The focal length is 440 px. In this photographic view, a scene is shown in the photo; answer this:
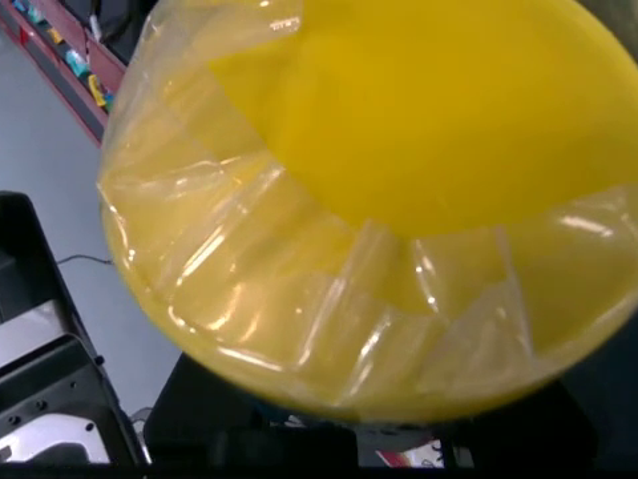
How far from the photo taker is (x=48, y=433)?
395 millimetres

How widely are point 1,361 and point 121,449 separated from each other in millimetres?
156

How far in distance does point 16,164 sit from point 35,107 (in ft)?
1.01

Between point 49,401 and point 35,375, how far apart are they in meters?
0.03

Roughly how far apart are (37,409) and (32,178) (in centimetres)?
153.2

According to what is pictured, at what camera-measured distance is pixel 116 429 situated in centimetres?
40.7

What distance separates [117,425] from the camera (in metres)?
0.41

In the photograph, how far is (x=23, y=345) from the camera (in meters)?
0.44

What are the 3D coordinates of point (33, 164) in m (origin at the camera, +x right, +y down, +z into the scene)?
(-1.117, -0.294, 1.677)

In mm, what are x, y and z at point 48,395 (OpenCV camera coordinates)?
(-267, 154, 422)

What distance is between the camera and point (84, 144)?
172.8cm

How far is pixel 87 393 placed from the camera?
0.43 m

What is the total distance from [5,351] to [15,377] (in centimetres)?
3.0

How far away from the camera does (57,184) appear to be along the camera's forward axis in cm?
163.3

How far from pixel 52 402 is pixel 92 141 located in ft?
5.11

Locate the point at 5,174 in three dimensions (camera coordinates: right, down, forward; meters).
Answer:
(-1.208, -0.249, 1.648)

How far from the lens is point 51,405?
1.368 ft

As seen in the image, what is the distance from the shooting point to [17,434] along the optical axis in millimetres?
396
